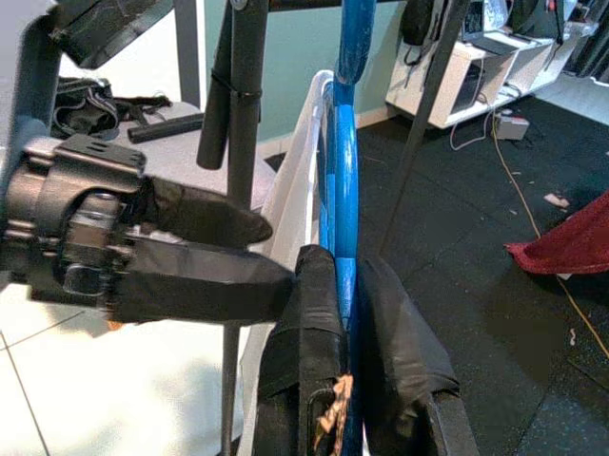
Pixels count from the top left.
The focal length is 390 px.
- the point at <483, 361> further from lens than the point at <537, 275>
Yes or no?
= no
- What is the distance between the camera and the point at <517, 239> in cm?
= 135.3
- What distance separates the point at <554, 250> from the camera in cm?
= 115.4
